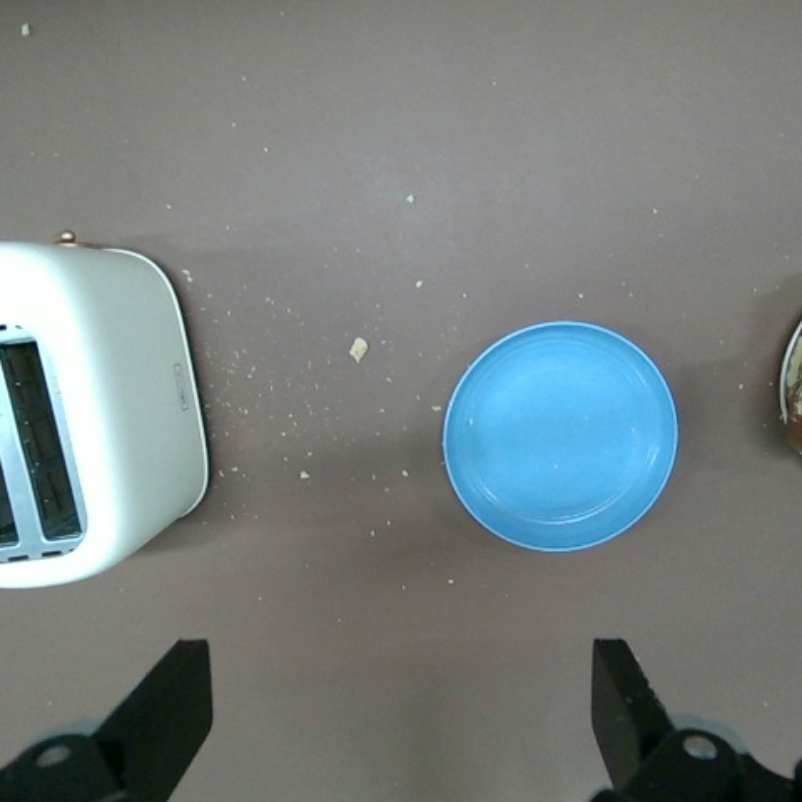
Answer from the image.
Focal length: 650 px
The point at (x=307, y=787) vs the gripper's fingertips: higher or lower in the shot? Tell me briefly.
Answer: The point at (x=307, y=787) is lower in the shot.
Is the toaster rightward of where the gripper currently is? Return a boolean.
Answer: false
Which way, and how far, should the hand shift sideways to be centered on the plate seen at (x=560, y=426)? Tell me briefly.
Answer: Estimate: 0.110 meters to the right.
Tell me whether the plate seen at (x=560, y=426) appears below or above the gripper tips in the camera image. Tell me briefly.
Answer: The plate seen at (x=560, y=426) appears above the gripper tips in the camera image.
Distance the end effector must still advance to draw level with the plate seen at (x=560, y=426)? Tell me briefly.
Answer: About 0.401 meters, forward only.
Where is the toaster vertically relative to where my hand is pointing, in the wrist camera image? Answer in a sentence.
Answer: Moving 0.020 meters up aligns it.
